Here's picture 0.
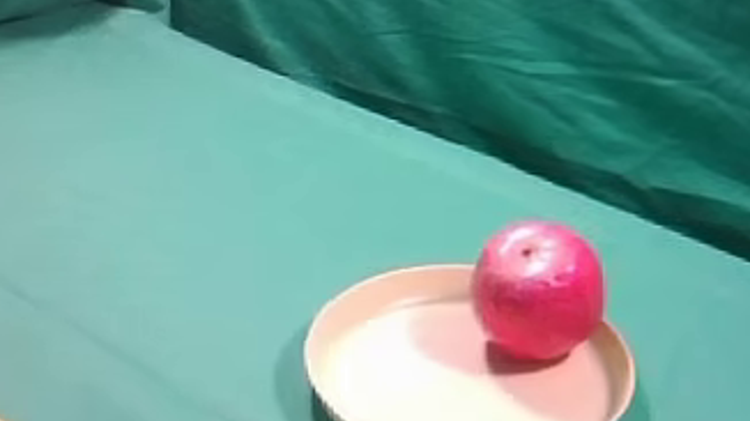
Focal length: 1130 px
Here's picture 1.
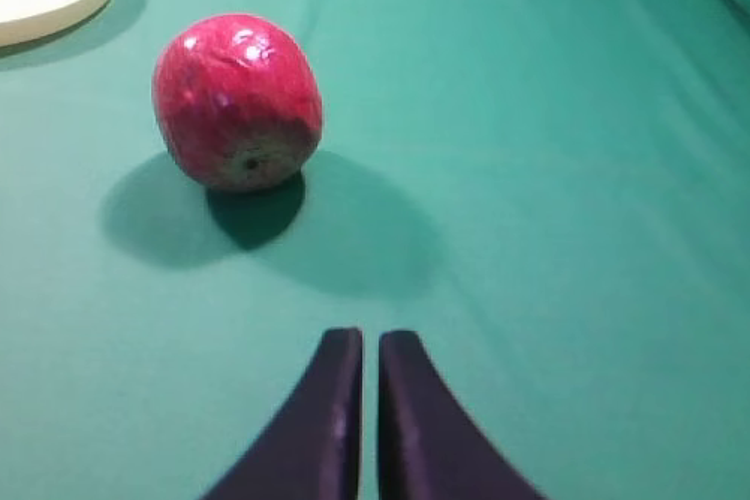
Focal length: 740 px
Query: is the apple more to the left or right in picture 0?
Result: right
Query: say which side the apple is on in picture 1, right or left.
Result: left
